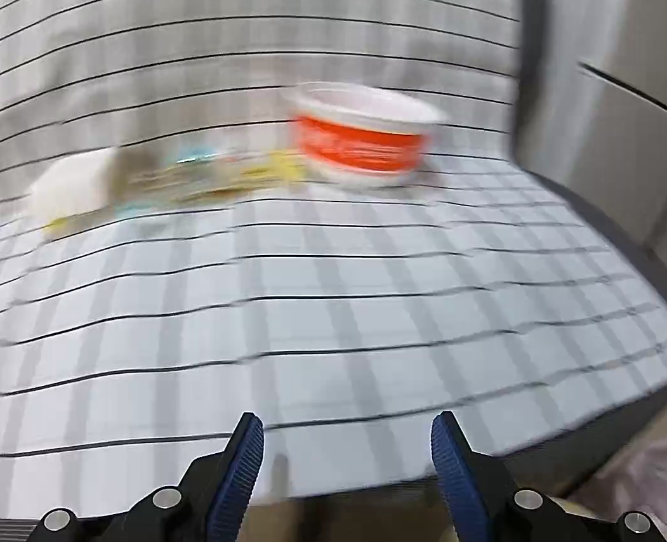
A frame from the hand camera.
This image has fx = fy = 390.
What's the 3D distance pixel (280, 72) to pixel (234, 367)? 31.0 cm
Tell me the depth offset from pixel (106, 535) to pixel (460, 138). 38.5 cm
Pixel (234, 367): less than 8 cm from camera? no
Depth of pixel (633, 438) from the viewer? 17.8 cm
What's the depth of pixel (305, 483) in this frame? 13.8 cm
How much distance separates the camera from pixel (110, 332)? 18.9 cm
